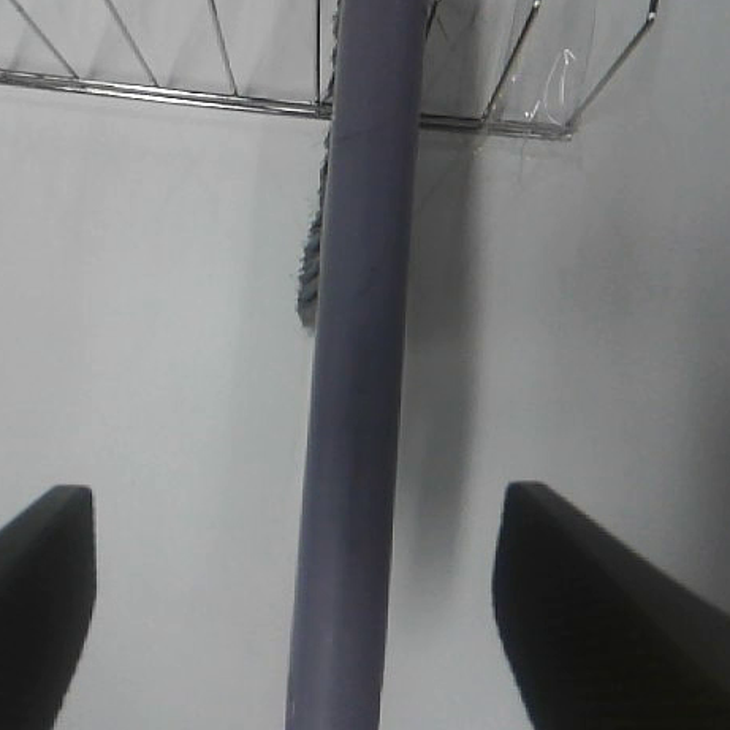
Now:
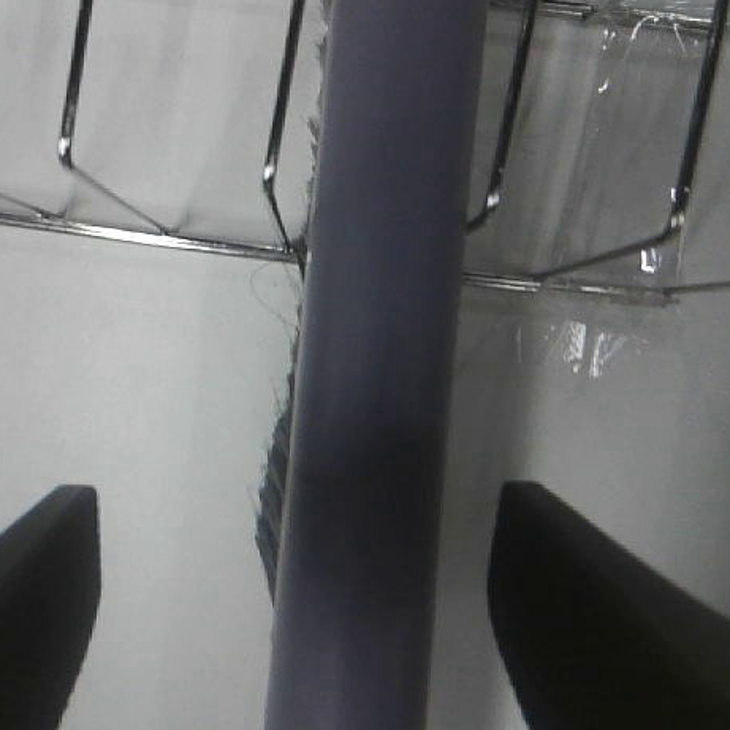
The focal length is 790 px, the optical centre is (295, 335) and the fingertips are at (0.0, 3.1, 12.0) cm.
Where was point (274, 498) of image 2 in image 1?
[309, 281]
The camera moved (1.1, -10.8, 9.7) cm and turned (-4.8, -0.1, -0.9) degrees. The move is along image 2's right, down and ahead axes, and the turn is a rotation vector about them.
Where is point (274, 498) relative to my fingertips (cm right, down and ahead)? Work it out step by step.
Match in image 1: (309, 281)
Lens distortion: small
Corrected for the turn = (309, 281) rotated by (4.8, 0.1, 0.9) degrees = (312, 214)
Shift in y = 214 - 498 = -284 px
Pixels from centre = 214 - 335 = -121 px
Depth = (focal length × move down - pixels from centre × move ahead) / shift = (790 × (-10.8) - (-121) × 9.7) / (-284) = (-8532 - (-1173.7)) / (-284) = -7358.3 / (-284) = 25.9 cm
Right of the camera = (x - centre x) × depth / focal length = (274 - 295) × 25.9 / 790 = -0.7 cm
Down from the camera = (y - centre y) × depth / focal length = (498 - 335) × 25.9 / 790 = 5.3 cm
From the fingertips = (right, down, depth) - fingertips = (-0.7, 5.3, 25.9) - (0.0, 3.1, 12.0) = (-0.7, 2.2, 13.9) cm
Between the fingers? no
